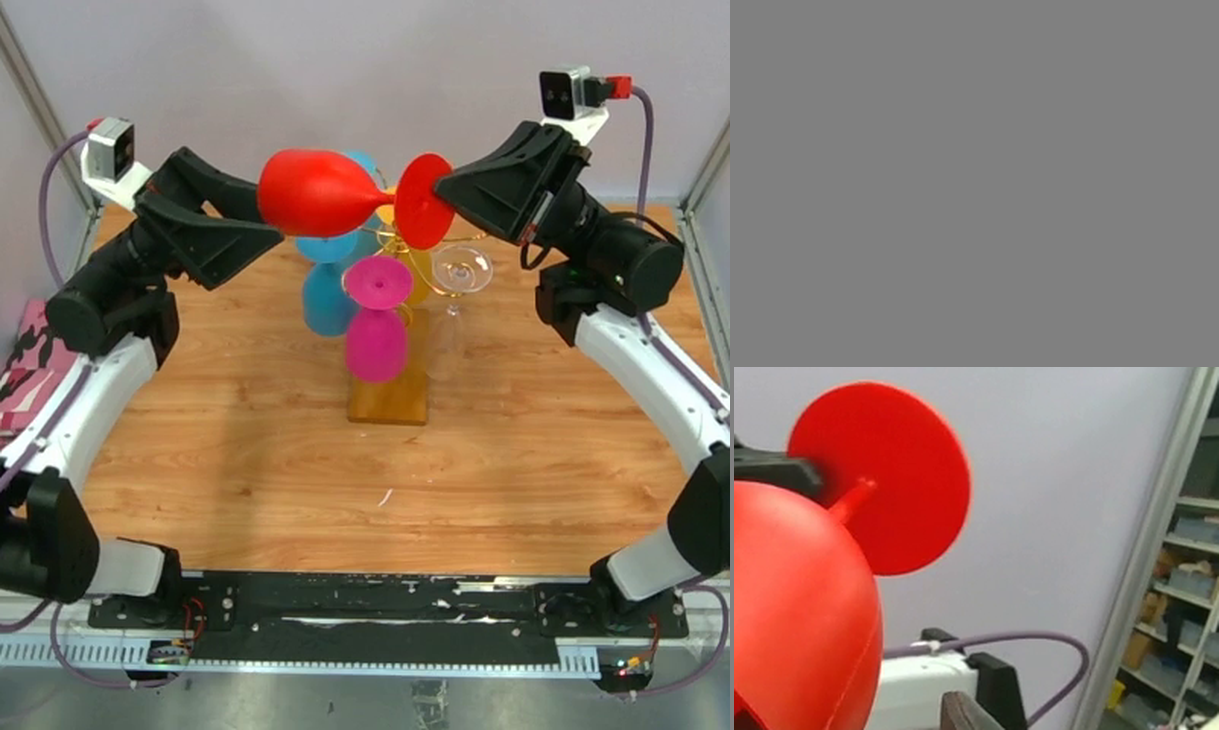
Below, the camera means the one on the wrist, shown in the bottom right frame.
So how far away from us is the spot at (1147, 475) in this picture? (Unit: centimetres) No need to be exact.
94 cm

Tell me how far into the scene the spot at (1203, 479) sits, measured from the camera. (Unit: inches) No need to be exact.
240 in

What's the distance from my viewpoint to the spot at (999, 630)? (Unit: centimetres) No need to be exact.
91 cm

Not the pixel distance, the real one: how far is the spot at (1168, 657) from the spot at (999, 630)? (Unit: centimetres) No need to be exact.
497 cm

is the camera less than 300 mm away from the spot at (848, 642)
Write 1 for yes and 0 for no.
1

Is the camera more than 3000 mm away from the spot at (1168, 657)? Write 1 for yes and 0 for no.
1

